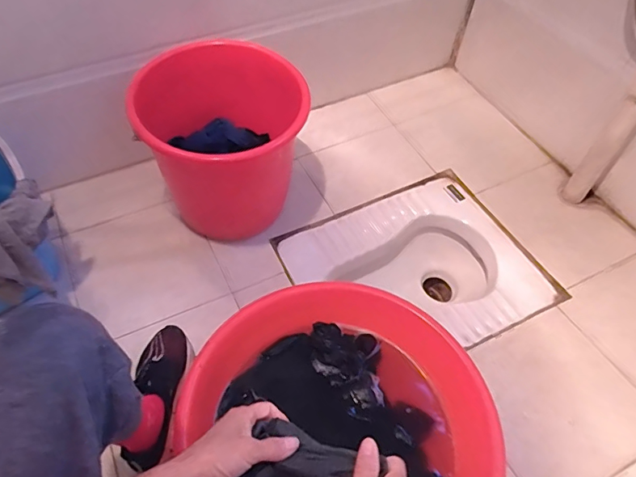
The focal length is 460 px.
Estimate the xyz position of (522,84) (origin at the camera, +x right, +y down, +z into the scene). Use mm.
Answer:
(605, -458, 1415)

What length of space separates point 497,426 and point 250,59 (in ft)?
2.833

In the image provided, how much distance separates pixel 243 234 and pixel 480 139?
77.0 cm

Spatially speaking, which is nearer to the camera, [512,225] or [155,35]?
[155,35]

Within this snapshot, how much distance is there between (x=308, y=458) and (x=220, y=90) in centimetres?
86.7

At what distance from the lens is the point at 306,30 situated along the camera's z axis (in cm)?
117.5

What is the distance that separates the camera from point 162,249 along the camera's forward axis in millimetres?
1057

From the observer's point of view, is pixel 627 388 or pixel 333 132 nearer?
pixel 627 388

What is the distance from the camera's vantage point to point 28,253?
2.588 feet

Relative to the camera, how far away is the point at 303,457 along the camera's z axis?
0.469 metres

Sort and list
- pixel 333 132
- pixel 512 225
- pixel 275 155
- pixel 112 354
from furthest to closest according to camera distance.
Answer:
pixel 333 132 > pixel 512 225 > pixel 275 155 > pixel 112 354

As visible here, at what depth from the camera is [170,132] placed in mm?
1126

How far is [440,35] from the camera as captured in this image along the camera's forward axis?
1437 millimetres

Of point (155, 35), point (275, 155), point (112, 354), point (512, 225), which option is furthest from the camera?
point (512, 225)

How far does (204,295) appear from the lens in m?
0.997

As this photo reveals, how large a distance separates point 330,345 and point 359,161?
0.582m

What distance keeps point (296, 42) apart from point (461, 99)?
2.006 feet

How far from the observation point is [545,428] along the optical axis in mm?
852

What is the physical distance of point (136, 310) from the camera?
3.129 feet

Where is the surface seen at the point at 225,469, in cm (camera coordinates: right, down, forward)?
(-8.6, 21.4, 42.3)

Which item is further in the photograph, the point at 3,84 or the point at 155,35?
the point at 155,35

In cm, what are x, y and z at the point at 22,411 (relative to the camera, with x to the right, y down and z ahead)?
(-24.2, 14.2, 36.2)

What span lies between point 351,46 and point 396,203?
1.540 feet
